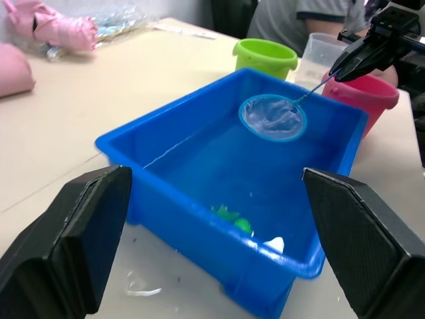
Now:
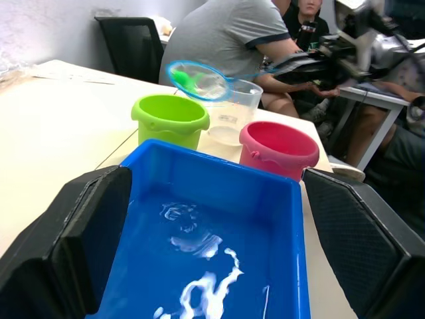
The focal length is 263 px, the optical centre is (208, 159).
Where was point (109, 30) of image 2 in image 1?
out of view
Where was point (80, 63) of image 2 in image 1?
[188, 21]
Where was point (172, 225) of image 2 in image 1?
[254, 135]
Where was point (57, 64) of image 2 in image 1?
[172, 20]
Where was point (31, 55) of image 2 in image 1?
[153, 11]
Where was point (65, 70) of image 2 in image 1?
[177, 25]
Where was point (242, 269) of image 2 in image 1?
hidden
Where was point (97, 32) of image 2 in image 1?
out of view
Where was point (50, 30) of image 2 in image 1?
out of view
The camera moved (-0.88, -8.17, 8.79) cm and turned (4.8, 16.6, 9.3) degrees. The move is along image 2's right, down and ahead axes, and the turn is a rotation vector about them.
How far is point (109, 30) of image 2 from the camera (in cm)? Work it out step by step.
Same point in image 1: out of view, so can't triangulate
Estimated depth ≈ 101.8 cm
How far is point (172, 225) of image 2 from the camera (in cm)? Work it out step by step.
Same point in image 1: (254, 135)
Lens distortion: small
With the camera's turn undone = (254, 135) rotated by (-4.8, -16.6, -9.3) degrees = (175, 156)
Disparity in y = 156 - 225 = -69 px
Pixels from centre = 156 - 159 = -3 px
Depth = (focal length · move down - pixels from centre · move ahead) / disparity = (263 · (-8.17) - (-3) · 8.79) / (-69) = (-2148.71 - (-26.37)) / (-69) = -2122.34 / (-69) = 30.8 cm
